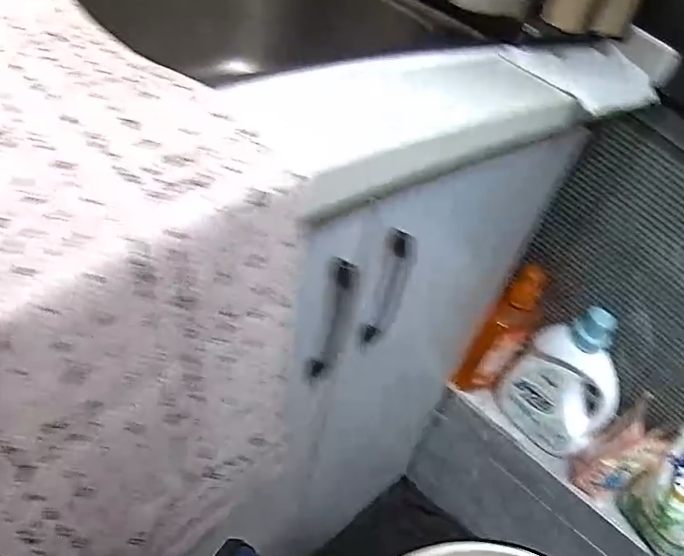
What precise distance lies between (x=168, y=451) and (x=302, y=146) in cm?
19.1

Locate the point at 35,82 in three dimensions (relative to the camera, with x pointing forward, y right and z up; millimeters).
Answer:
(311, -197, 127)

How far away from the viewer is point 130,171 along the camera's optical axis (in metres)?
0.258

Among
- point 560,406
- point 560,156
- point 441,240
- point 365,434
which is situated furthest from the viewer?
point 560,406

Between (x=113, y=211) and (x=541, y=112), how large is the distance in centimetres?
34.4

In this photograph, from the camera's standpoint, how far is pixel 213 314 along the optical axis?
294 mm

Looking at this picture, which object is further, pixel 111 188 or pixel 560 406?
pixel 560 406

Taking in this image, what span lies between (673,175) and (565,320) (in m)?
0.295

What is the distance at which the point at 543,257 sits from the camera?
0.861 metres

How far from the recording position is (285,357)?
14.94 inches

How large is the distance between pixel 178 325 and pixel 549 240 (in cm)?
69.0

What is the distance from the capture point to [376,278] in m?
0.455

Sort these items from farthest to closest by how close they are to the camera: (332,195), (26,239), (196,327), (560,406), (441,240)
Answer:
(560,406)
(441,240)
(332,195)
(196,327)
(26,239)

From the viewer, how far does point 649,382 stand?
788mm

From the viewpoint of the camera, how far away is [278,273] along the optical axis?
319 mm

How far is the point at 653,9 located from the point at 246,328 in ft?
2.036

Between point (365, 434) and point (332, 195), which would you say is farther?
point (365, 434)

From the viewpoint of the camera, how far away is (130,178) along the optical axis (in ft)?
0.837

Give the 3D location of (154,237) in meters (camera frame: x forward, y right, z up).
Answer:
(0.237, -0.080, 0.019)

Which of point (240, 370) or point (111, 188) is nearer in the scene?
point (111, 188)

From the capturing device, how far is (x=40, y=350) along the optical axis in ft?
0.699

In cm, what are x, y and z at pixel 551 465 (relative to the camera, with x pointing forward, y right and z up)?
(84.2, 33.2, -29.9)

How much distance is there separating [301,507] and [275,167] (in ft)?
1.790
